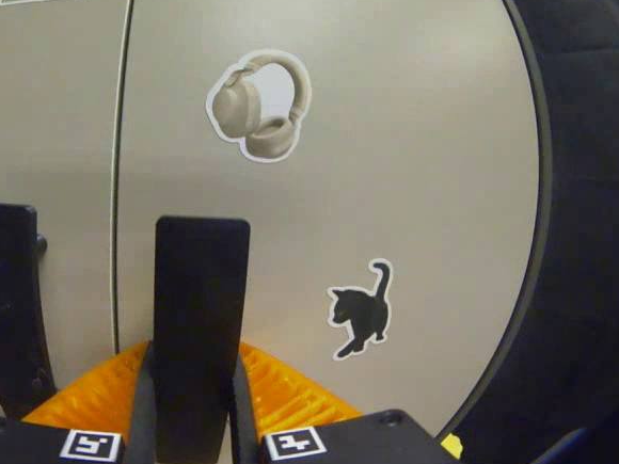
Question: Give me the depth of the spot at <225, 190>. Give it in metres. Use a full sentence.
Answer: Looking through the camera, the spot at <225, 190> is about 0.139 m away.

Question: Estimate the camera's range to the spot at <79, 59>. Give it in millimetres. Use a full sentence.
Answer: Along the camera's viewing axis, the spot at <79, 59> is 107 mm out.

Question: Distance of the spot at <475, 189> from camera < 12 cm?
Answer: no

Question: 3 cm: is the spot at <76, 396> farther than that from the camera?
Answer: yes

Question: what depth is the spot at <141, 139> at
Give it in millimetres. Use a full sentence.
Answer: From the viewpoint of this photo, the spot at <141, 139> is 124 mm away.

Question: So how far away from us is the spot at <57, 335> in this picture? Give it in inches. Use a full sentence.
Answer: The distance between the lens and the spot at <57, 335> is 4.9 in.

